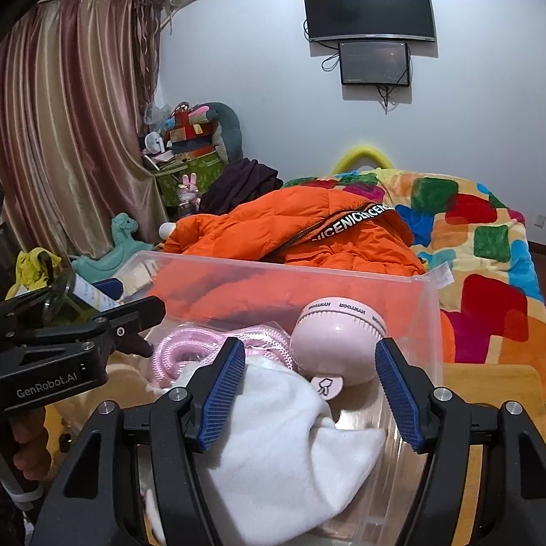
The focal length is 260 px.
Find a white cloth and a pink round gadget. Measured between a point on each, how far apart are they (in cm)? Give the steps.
White cloth: at (281, 471), depth ≈ 7.5 cm
Pink round gadget: at (337, 334), depth ≈ 14.3 cm
Offset in the image plane ≈ 4.7 cm
Depth offset = 14.3 − 7.5 = 6.8 cm
Straight-line distance = √(offset in the image plane² + depth offset²) = √(4.7² + 6.8²) = 8.3 cm
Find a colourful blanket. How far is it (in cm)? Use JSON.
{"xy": [493, 305], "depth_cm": 40.4}
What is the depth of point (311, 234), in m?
0.313
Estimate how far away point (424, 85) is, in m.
1.074
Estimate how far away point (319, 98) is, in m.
1.339
